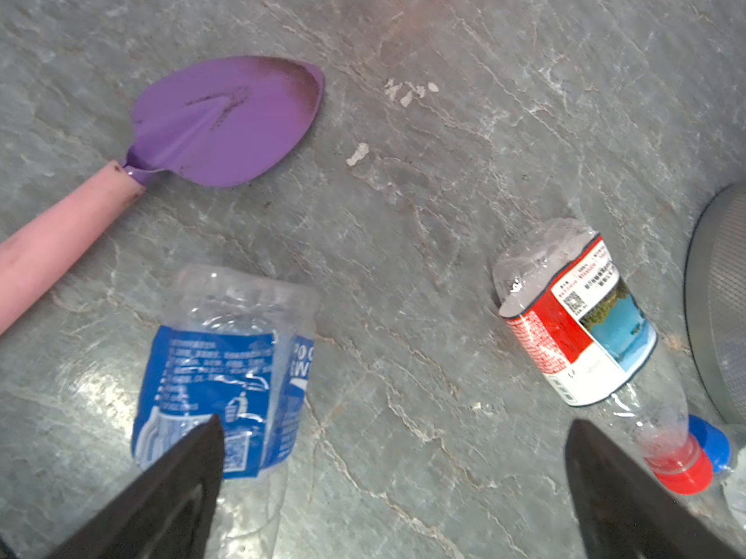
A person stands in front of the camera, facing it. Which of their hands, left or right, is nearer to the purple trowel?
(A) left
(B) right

(B) right

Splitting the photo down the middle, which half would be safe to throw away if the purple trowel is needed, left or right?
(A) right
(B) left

(A) right

